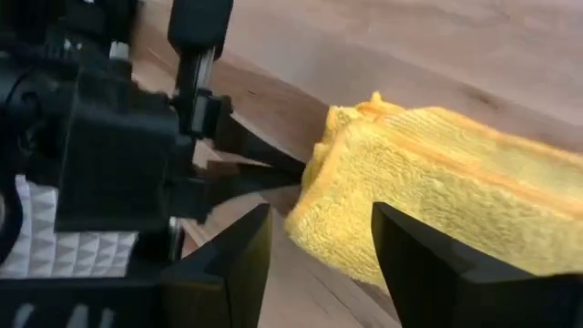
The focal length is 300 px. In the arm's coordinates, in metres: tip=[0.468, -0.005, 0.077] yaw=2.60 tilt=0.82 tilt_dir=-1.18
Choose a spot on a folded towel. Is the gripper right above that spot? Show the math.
Folded towel: pixel (437, 196)
Spot straight below the gripper: (403, 208)
Offset right in the picture ≈ 0.022 m
Offset up in the picture ≈ 0.006 m
Picture right, in the arm's axes = (cos(yaw), sin(yaw)) = (cos(2.60), sin(2.60)) = (-0.857, 0.516)
Picture up, in the arm's axes = (-sin(yaw), cos(yaw)) = (-0.516, -0.857)
Move = offset right × picture right + offset up × picture up = 0.022 × (-0.857, 0.516) + 0.006 × (-0.516, -0.857) = (-0.022, 0.006) m
Goal = tip + move = (0.468, -0.005) + (-0.022, 0.006) = (0.446, 0.001) m
Length of the move = √((-0.022)² + 0.006²) = 0.023 m
Lined up (within 0.02 m)? 0.023 ≥ 0.02, so no
